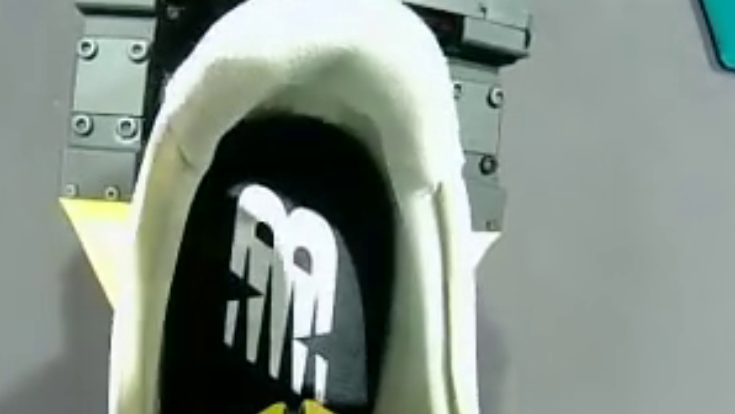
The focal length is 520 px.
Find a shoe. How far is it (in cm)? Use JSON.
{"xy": [302, 255], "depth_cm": 14.1}
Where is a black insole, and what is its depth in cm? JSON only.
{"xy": [275, 316], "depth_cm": 13.8}
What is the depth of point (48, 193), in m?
0.177
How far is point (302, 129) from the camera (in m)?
0.137
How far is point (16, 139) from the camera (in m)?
0.178
